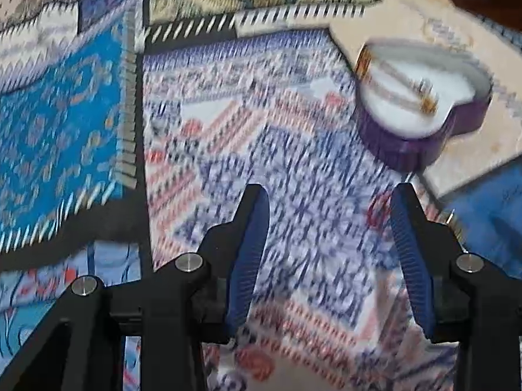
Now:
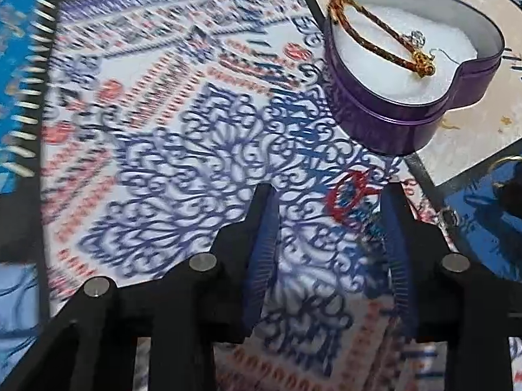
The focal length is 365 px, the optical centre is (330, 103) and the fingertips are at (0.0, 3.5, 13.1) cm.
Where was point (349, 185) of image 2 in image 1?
[373, 194]
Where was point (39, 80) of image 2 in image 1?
[133, 119]
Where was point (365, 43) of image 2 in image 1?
[385, 91]
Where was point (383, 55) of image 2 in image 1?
[398, 99]
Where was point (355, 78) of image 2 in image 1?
[378, 117]
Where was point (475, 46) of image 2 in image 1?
[473, 88]
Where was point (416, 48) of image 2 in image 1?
[425, 92]
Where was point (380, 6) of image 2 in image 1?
[398, 59]
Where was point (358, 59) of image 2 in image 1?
[379, 102]
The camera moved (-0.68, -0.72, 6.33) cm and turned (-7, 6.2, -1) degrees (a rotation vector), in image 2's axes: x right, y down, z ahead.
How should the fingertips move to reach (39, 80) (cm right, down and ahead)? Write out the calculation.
Same point in image 1: (133, 119)
Lens distortion: too large to triangulate
Estimated depth ≈ 14.7 cm
Right of the camera ≈ -15.5 cm
Down from the camera ≈ -1.2 cm
Offset = (right, down, depth) − fingertips = (-15.5, -1.2, 14.7) − (0.0, 3.5, 13.1) = (-15.5, -4.7, 1.6) cm
Would closing now pinch that exact spot? no
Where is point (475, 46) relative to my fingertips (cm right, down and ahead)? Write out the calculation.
Same point in image 1: (473, 88)
Lens distortion: small
Without the rotation = (473, 88) rotated by (7, -6.2, 1) degrees = (431, 46)
Parallax in x = 431 − 475 = -44 px
Pixels from centre = 431 − 330 = 101 px
Depth = (focal length × move right − pixels from centre × move ahead) / parallax = (365 × (-0.68) − 101 × 6.33) / (-44) = (-248.2 − 639.33) / (-44) = -887.53 / (-44) = 20.2 cm
Right of the camera ≈ 8.5 cm
Down from the camera ≈ -3.4 cm
Offset = (right, down, depth) − fingertips = (8.5, -3.4, 20.2) − (0.0, 3.5, 13.1) = (8.5, -6.9, 7.1) cm
Would closing now pinch that exact spot? no
